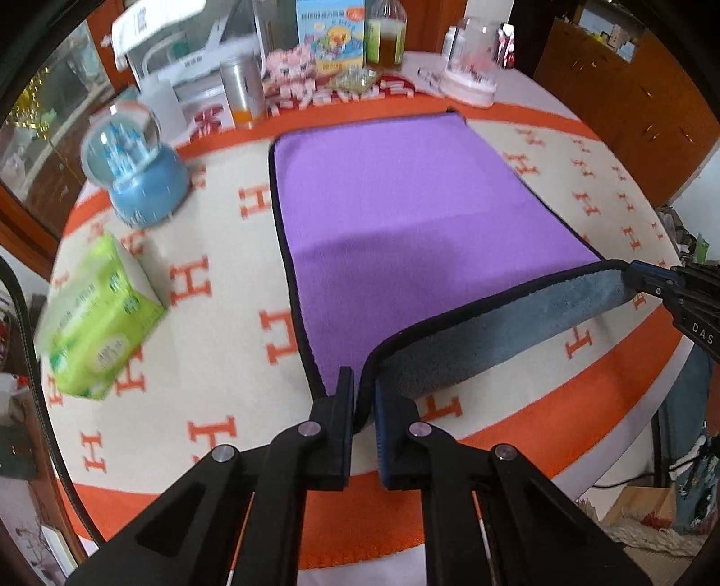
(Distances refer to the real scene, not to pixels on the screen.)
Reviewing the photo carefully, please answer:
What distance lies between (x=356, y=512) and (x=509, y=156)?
44.4 cm

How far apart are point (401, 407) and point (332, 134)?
0.324 m

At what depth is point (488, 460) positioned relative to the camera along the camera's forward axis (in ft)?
0.198

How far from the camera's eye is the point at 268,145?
30.7 cm

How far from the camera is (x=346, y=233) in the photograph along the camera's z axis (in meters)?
0.244

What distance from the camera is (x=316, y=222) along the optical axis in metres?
0.247

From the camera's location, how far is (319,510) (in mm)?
156

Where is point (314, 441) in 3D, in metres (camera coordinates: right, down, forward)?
(-0.013, 0.041, 0.069)

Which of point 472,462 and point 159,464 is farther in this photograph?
point 159,464

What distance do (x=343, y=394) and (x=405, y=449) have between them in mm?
34

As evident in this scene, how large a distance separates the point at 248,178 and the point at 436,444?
0.313m

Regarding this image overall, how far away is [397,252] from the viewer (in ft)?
0.781

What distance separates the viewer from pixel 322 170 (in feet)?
0.904

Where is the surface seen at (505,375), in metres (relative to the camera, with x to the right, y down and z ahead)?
(0.121, 0.067, 0.201)

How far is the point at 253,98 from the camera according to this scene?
28.9 cm

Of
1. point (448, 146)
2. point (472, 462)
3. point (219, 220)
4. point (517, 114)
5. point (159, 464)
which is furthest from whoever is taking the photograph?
point (517, 114)

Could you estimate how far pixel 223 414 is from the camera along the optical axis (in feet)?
0.599

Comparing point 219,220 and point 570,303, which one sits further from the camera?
point 219,220

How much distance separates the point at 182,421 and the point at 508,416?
0.883 feet

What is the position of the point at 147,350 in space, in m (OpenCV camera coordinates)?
(-0.198, 0.051, 0.198)

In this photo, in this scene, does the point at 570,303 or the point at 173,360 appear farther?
the point at 173,360

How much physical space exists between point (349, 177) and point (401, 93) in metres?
0.256

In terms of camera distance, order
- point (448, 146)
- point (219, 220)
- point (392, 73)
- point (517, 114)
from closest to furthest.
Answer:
point (219, 220) < point (448, 146) < point (517, 114) < point (392, 73)
